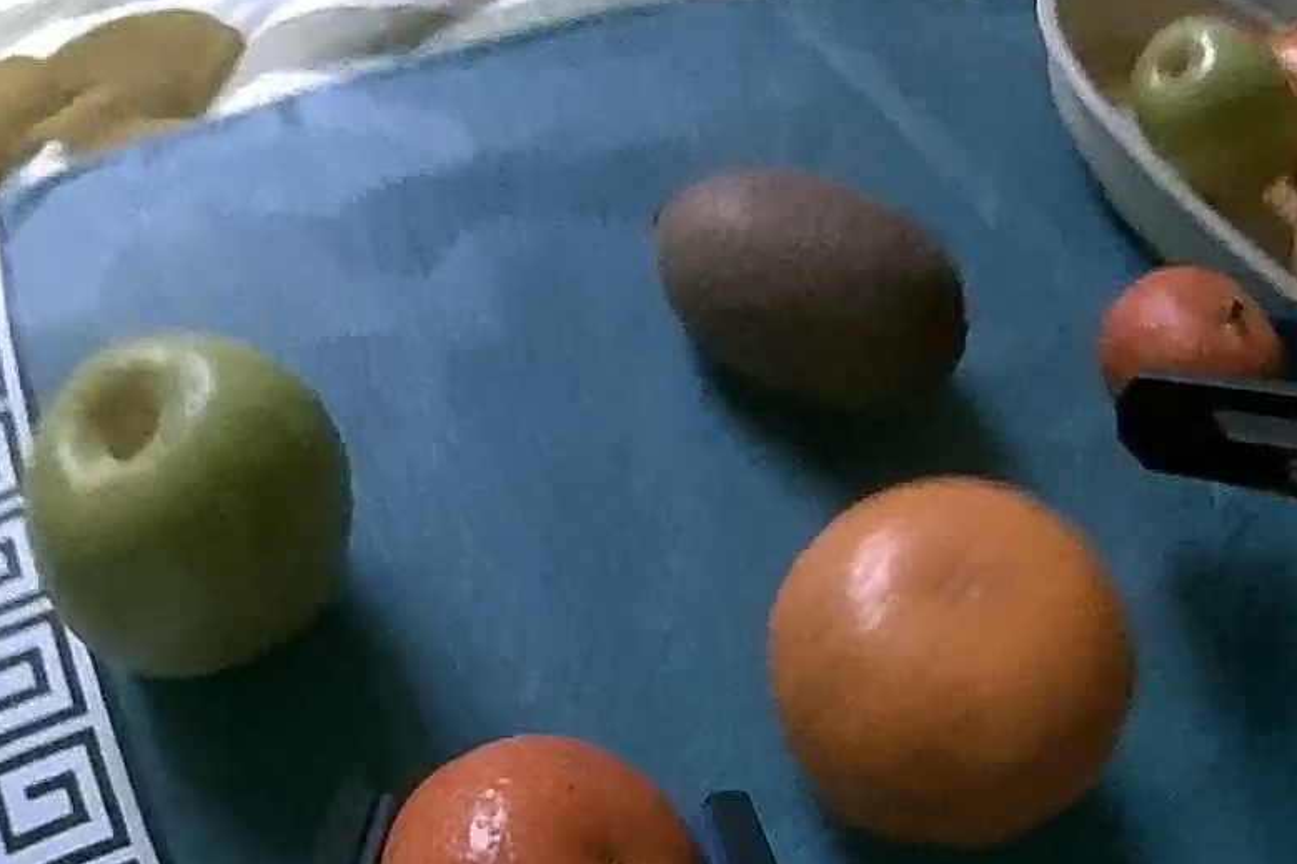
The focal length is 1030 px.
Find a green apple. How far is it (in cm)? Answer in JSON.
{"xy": [187, 480], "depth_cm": 13.3}
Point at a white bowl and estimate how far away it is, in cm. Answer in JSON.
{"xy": [1103, 7], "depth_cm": 27.6}
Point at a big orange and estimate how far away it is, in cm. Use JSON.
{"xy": [946, 638], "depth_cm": 13.1}
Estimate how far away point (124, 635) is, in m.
0.14
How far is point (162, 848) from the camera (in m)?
0.15
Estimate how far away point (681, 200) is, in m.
0.19
